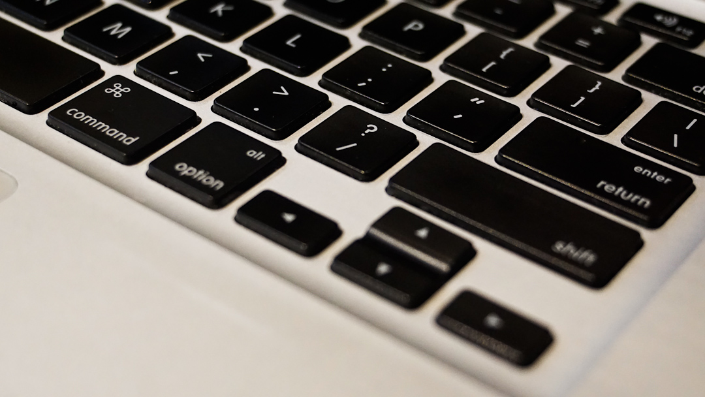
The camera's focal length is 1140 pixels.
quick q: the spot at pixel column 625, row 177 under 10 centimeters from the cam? no
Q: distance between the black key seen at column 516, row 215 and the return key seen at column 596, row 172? 18 millimeters
